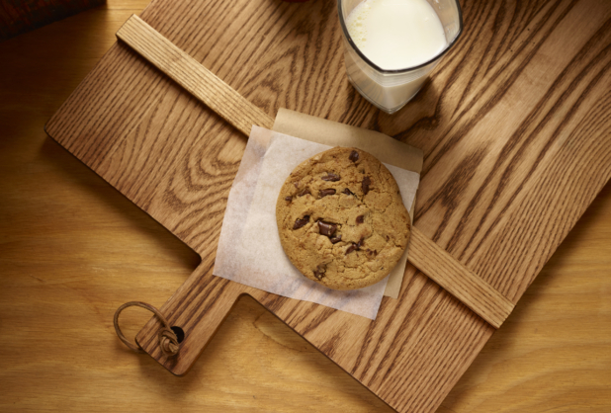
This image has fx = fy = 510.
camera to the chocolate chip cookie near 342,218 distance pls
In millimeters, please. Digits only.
346
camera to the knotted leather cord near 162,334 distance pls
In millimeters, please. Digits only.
342
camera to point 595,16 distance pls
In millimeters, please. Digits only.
365
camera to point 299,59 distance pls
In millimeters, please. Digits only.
364
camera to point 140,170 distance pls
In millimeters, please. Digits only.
358
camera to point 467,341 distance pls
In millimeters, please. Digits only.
350
